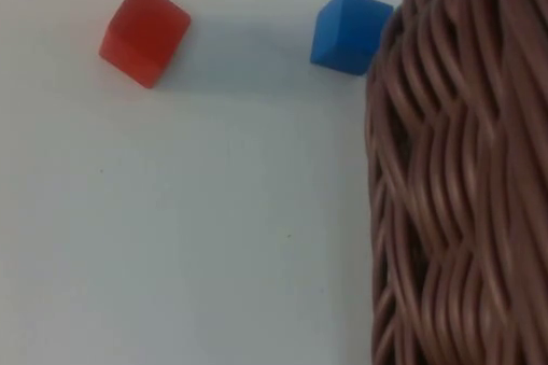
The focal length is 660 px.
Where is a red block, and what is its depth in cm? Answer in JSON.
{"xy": [146, 29], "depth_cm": 29.0}
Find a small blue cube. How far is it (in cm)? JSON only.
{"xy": [350, 24], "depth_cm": 32.6}
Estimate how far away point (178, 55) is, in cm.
32.6
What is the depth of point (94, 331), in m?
0.29
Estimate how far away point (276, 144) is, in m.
0.34
